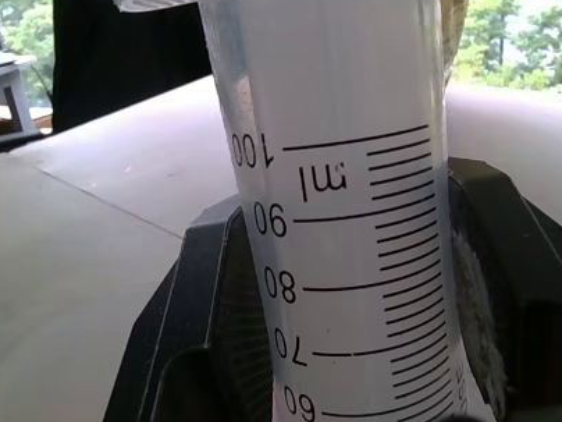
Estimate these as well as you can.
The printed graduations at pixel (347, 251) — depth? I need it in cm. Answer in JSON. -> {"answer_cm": 8.0}
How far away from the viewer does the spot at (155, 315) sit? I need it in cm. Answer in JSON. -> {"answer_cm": 7.1}
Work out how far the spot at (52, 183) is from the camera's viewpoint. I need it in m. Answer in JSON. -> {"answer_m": 0.518}
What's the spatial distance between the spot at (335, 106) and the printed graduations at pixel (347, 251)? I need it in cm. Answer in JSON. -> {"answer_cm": 2.1}
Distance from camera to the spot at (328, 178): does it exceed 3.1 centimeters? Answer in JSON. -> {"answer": true}
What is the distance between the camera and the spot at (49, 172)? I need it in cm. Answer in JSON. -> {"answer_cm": 54.1}
